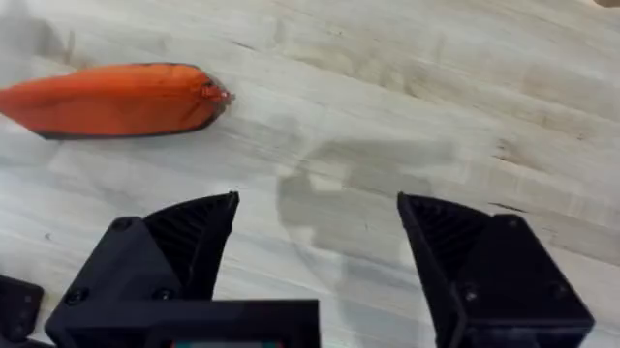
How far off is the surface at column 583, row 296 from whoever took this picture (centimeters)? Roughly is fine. The camera is 47cm from the surface at column 583, row 296.
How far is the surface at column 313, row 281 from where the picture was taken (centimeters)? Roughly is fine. Roughly 47cm from the viewpoint.
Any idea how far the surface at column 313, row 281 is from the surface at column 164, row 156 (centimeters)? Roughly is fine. That's roughly 26cm.
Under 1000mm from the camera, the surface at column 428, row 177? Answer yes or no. Yes.
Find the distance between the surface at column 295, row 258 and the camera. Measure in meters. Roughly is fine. 0.47m from the camera.
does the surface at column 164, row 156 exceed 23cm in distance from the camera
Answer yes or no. Yes.
